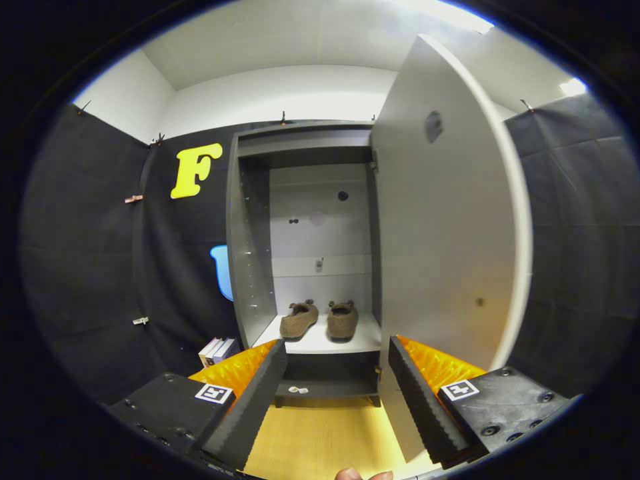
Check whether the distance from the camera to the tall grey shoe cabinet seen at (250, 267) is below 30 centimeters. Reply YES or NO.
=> NO
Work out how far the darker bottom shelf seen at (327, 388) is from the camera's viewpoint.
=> about 50.8 centimeters
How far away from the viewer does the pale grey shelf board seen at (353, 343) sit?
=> about 49.3 centimeters
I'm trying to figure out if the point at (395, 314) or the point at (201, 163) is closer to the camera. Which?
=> the point at (395, 314)
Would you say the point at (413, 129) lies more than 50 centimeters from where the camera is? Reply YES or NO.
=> NO
